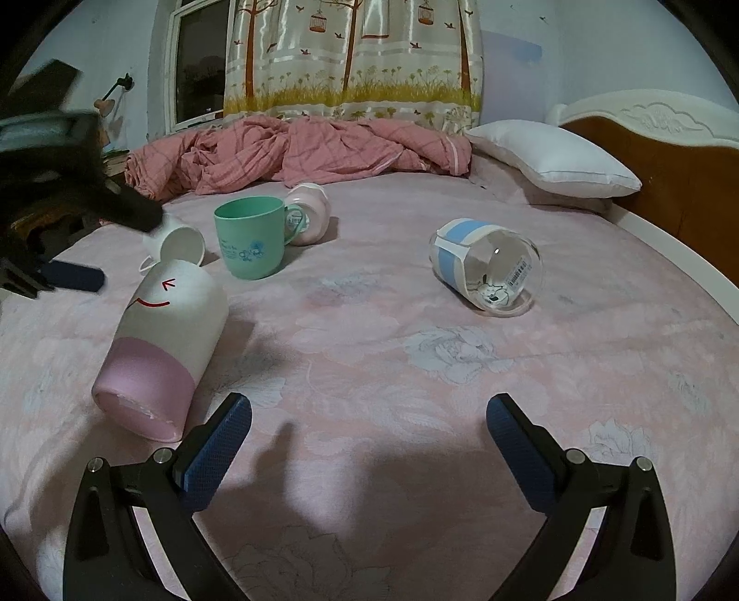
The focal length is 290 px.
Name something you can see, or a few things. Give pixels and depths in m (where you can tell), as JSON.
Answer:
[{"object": "pink blanket", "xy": [300, 153], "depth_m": 0.897}, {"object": "headboard", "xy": [669, 153]}, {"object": "pillow", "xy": [549, 160], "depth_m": 0.530}, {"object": "pink-white cup", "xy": [311, 211], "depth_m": 0.379}]

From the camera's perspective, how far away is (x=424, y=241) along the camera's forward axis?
414 mm

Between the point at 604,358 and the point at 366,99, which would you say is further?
the point at 366,99

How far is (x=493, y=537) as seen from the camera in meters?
0.087

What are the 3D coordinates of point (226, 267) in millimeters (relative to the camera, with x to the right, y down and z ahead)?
(-193, -61, 348)

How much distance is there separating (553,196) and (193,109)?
1.872m

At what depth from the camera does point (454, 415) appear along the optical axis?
15.0 cm

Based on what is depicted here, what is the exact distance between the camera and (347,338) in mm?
221

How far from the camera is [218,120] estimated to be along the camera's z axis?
42.50 inches

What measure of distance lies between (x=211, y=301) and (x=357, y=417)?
0.122 meters

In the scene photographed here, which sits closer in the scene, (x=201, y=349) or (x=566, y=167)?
(x=201, y=349)

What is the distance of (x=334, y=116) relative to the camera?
103.8cm

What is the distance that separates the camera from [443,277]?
28.8cm

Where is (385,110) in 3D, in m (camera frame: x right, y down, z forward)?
(0.072, -0.877, 1.008)

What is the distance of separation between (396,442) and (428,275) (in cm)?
21.8

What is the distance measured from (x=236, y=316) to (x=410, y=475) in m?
0.207

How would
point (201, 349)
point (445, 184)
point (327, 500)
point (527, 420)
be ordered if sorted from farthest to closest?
point (445, 184) > point (201, 349) > point (327, 500) > point (527, 420)

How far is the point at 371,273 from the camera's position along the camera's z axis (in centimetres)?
31.8
